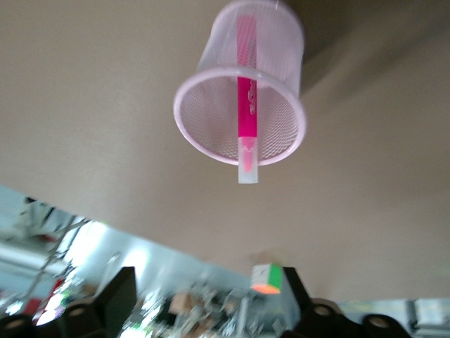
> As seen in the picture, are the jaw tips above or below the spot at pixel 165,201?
below
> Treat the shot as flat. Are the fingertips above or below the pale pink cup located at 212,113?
below
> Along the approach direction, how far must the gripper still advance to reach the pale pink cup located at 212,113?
5.7 centimeters
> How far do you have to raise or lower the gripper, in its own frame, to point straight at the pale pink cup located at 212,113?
up 10.3 centimeters
